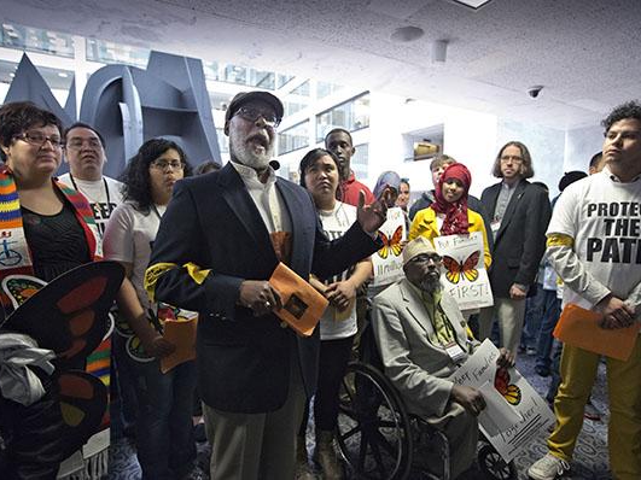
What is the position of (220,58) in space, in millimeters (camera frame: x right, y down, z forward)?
(-1102, -1999, 3938)

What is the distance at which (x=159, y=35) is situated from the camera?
131 inches

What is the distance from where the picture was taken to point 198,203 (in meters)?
1.28

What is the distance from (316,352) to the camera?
1.47m

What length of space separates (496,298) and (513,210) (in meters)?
0.77

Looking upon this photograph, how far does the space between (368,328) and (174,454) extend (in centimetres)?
136

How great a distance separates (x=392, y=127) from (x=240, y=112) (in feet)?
38.0

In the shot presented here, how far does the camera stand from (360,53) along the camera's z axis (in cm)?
385

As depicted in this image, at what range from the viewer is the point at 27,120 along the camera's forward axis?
1.53m

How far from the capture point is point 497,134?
7534mm

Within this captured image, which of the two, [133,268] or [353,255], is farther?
[133,268]

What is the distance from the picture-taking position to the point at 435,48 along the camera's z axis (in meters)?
3.62

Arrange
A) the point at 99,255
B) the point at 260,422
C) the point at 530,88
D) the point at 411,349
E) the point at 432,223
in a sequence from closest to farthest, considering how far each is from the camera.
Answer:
the point at 260,422
the point at 99,255
the point at 411,349
the point at 432,223
the point at 530,88

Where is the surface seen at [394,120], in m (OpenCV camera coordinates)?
(2.48, -4.05, 12.07)

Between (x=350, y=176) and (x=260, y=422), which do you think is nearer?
(x=260, y=422)

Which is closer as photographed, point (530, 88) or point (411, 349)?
point (411, 349)

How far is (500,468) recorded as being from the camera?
6.80ft

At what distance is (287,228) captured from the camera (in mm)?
1445

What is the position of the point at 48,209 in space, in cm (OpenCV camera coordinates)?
(-121, -14, 159)

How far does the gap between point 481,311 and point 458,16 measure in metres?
2.52

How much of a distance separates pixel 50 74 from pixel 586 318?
18859 millimetres

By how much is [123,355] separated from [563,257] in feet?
8.40

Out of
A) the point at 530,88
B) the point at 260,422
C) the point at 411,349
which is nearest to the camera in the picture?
the point at 260,422
